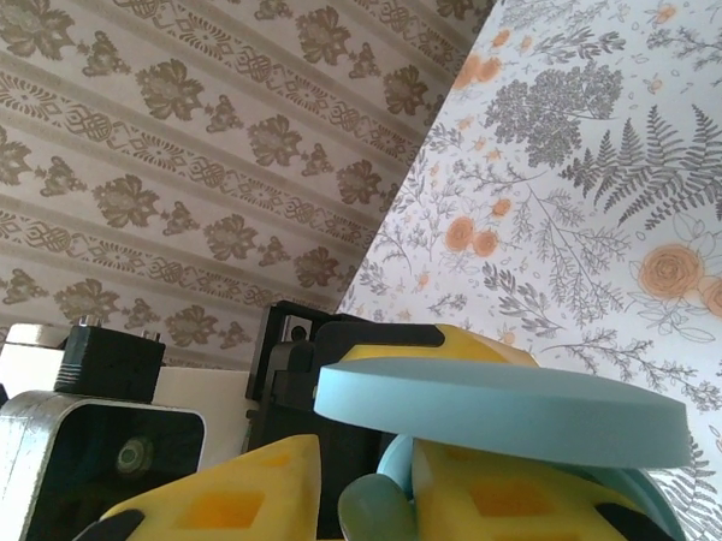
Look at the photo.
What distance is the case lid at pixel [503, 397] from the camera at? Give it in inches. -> about 2.3 in
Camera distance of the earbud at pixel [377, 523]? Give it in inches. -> about 3.3 in
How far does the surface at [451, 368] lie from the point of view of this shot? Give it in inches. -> about 2.9 in
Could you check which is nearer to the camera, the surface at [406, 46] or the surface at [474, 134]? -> the surface at [474, 134]
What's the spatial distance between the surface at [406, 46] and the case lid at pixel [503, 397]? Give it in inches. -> about 25.8 in
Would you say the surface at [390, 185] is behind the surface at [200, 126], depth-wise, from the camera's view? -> yes
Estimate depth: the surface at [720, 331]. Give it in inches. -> about 11.7 in
